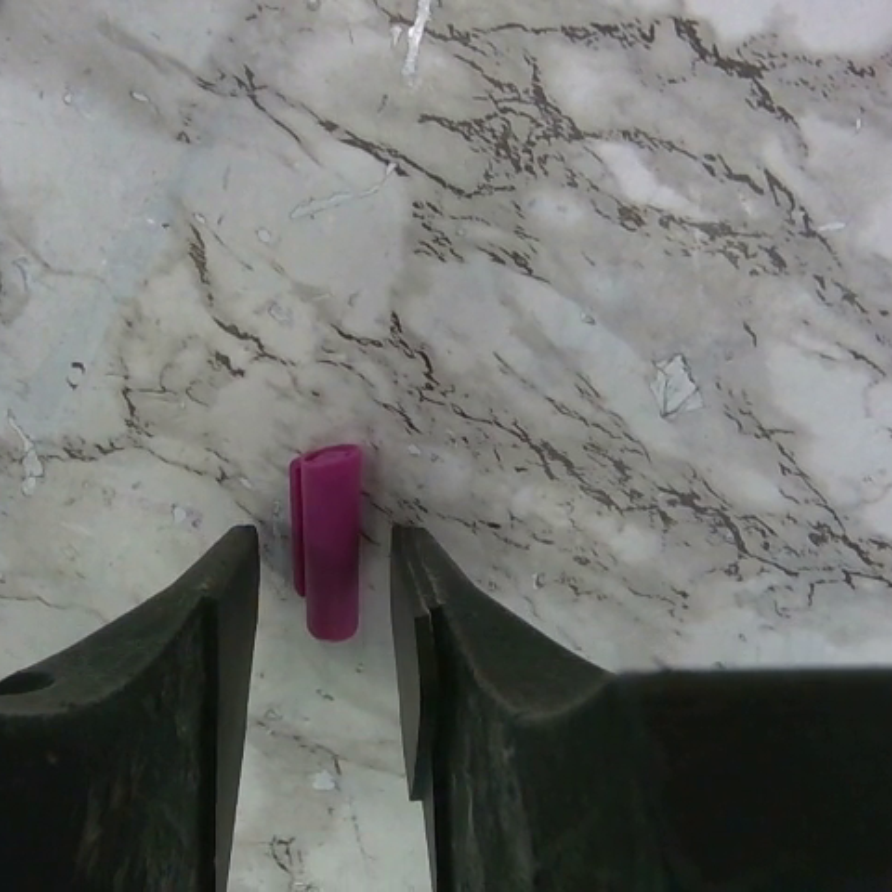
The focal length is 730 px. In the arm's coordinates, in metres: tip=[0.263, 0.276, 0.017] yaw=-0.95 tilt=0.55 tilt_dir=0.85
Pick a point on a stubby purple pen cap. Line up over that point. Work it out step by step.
Stubby purple pen cap: pixel (327, 474)
Going straight down, the gripper lands at: (324, 539)
Gap right in the image ≈ 0.002 m
Gap up in the image ≈ 0.017 m
Image right, in the arm's axes = (cos(yaw), sin(yaw)) = (cos(-0.95), sin(-0.95)) = (0.582, -0.813)
Image up, in the arm's axes = (-sin(yaw), cos(yaw)) = (0.813, 0.582)
Move = gap right × image right + gap up × image up = 0.002 × (0.582, -0.813) + 0.017 × (0.813, 0.582) = (0.015, 0.008) m
New position = tip + move = (0.263, 0.276) + (0.015, 0.008) = (0.278, 0.284) m
Distance to move = √(0.015² + 0.008²) = 0.017 m
Lined up before moving (within 0.02 m)? 0.017 < 0.02, so yes
